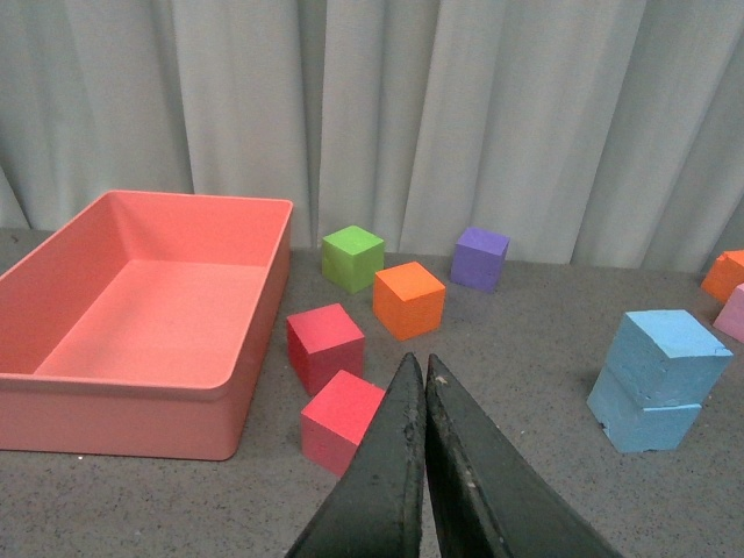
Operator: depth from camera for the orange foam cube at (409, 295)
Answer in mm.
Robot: 517 millimetres
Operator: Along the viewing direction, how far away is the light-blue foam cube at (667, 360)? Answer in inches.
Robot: 14.3 inches
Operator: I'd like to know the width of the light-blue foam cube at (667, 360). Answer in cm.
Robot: 9.2 centimetres
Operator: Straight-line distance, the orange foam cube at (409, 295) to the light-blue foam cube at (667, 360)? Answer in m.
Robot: 0.250 metres
